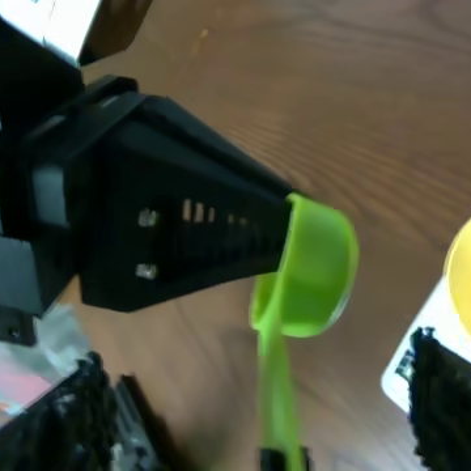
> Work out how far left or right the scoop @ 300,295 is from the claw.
17 mm to the right.
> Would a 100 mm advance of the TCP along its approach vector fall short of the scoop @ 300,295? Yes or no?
No.
